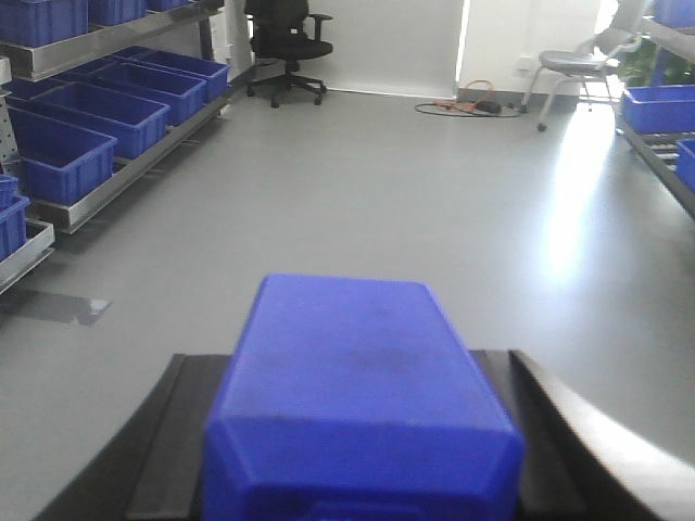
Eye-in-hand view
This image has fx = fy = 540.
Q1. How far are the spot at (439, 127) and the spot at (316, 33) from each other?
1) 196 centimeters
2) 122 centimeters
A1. 2

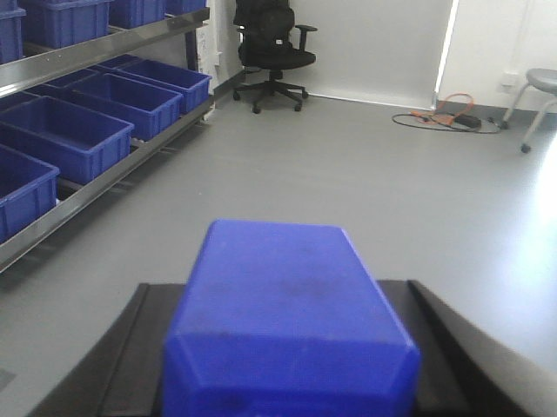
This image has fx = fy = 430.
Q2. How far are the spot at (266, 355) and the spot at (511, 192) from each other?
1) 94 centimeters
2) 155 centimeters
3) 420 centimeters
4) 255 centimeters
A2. 4

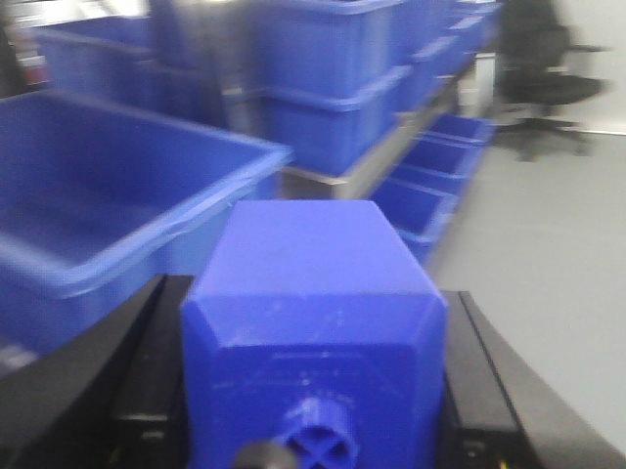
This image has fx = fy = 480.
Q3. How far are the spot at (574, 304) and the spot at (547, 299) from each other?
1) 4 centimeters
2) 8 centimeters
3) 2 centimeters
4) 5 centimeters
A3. 2

